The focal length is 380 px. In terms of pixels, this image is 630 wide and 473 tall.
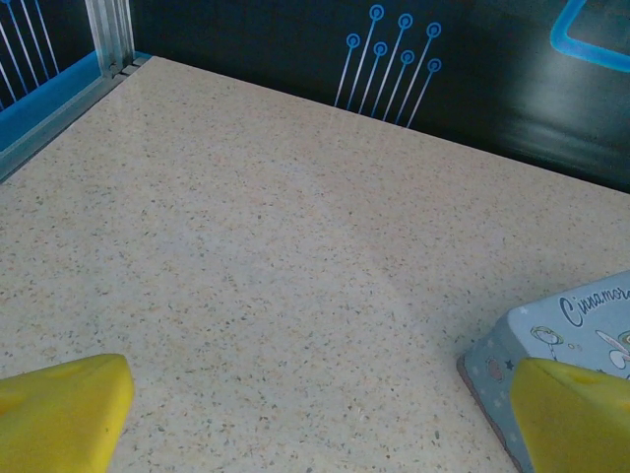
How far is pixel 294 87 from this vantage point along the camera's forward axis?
1.819 ft

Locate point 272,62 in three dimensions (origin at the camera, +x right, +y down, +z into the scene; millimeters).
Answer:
(-60, -244, 536)

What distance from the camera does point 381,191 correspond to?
43.6 centimetres

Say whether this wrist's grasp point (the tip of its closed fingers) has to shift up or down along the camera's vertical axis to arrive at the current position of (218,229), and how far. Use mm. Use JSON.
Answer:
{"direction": "up", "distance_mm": 41}

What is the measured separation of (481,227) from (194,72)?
0.43m

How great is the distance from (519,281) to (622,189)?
0.34 meters

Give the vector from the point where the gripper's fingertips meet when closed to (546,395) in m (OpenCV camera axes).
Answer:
(0.048, -0.001, -0.013)

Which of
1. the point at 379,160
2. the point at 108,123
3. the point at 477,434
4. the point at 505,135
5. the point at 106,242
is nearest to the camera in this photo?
the point at 477,434

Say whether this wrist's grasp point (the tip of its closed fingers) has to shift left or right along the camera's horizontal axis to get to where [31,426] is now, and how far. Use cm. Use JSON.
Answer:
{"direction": "left", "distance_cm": 4.8}

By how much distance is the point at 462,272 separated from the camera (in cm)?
37.8

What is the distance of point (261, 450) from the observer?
238 mm

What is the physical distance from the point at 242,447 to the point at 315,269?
15.4 centimetres

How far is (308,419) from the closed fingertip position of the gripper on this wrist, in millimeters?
186

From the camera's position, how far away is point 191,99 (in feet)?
1.58

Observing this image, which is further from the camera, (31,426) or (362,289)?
(362,289)

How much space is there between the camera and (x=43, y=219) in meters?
0.32

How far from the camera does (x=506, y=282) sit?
0.38 m

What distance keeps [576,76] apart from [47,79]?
66.2cm

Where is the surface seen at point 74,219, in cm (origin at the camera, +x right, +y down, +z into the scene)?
(-20.6, -1.4, 32.5)

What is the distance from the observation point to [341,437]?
0.25 metres

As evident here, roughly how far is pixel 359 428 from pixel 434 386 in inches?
2.76

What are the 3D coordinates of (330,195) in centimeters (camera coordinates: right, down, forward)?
(1.6, -4.3, 41.4)

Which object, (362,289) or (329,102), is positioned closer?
(362,289)

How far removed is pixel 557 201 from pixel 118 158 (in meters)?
0.53

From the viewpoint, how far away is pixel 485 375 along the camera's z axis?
0.906 feet

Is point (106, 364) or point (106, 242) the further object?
point (106, 242)

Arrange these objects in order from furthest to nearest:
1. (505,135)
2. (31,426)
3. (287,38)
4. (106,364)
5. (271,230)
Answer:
(505,135) → (287,38) → (271,230) → (106,364) → (31,426)
